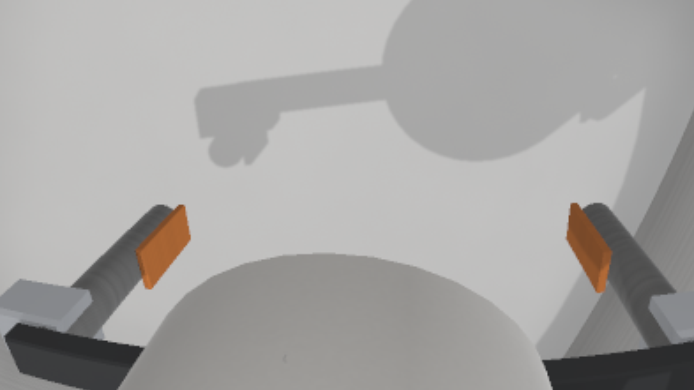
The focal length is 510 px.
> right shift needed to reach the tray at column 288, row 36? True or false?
False
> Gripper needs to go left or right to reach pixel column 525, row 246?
right
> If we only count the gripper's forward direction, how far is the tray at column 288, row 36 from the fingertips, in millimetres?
39
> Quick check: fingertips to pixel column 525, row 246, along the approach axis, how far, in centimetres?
6.3
